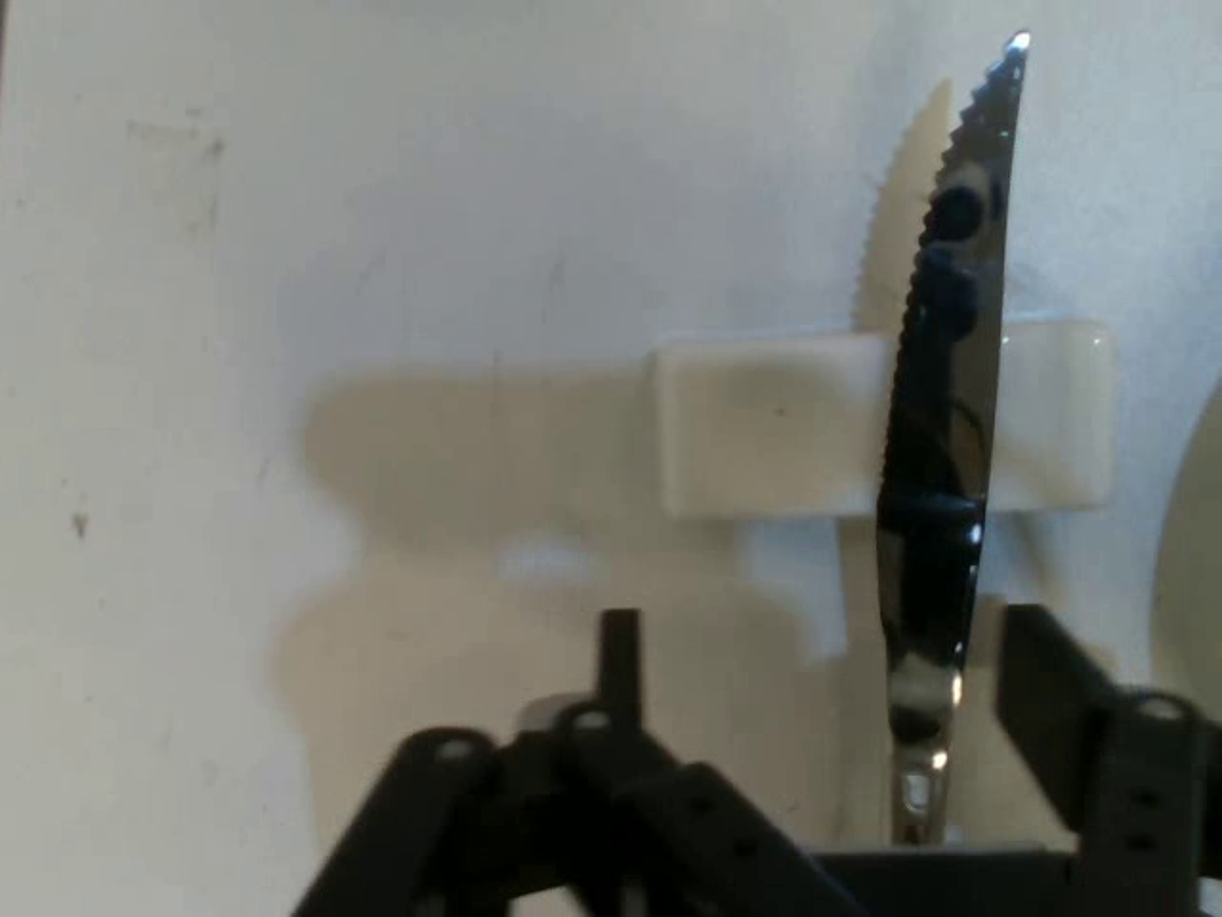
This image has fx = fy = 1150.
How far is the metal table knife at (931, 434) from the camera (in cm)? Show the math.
Physical size ≈ 1.7 cm
Endpoints: (888, 430), (991, 440)
Apparent size = √((991 − 888)² + (440 − 430)²) = 103 px
Depth = focal length × physical size / apparent size = 1150 × 1.7 / 103 = 19.0 cm
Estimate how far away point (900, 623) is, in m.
0.202
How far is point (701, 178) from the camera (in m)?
0.212
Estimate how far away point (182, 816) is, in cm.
23.4
